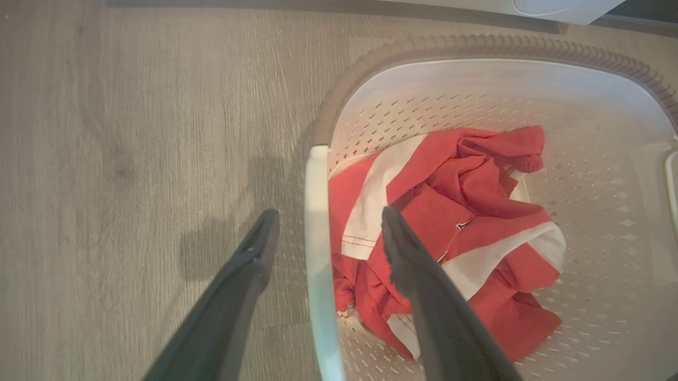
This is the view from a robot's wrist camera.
The distance from the camera to the basket at (x=476, y=90) comes out to 20 centimeters.
The real-world distance between the point at (x=392, y=21) and the basket at (x=476, y=90) is approximately 18 centimeters.
From the viewpoint of this photo, the point at (x=53, y=96) is 25 centimeters away.
The scene depth at the point at (x=295, y=262) is 27 centimeters.
The range from the camera to the point at (x=72, y=233) is 24 centimeters.
